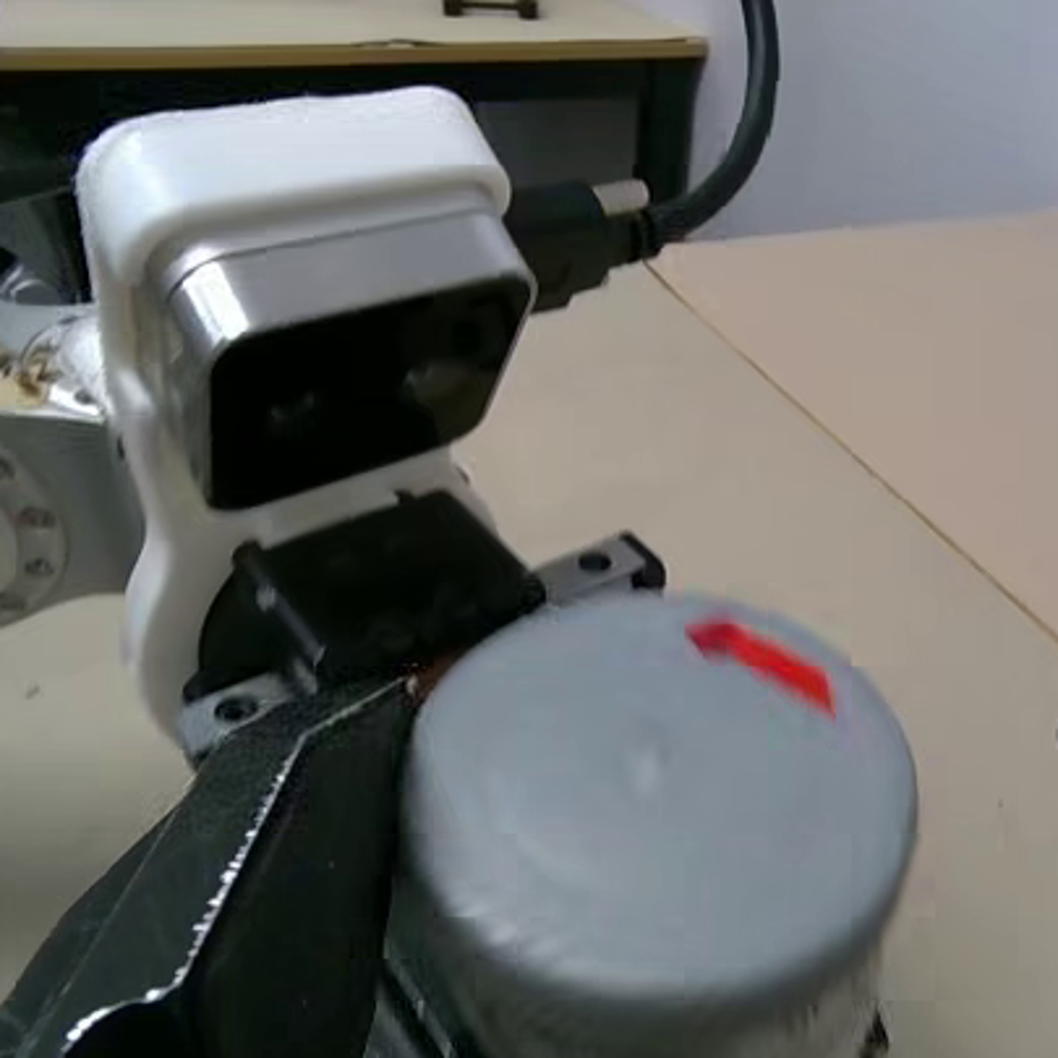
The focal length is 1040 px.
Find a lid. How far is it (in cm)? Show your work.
Pixel: (657, 795)
Edges: (409, 827), (911, 785)
Span in pixels = √((911 − 409)² + (827 − 785)²) = 504 px
Actual span ≈ 4.6 cm
Distance = focal length × actual span ÷ span in pixels = 1040 × 4.6 ÷ 504 = 9.5 cm
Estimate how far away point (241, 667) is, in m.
0.15
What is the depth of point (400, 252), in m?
0.12
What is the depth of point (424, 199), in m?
0.12
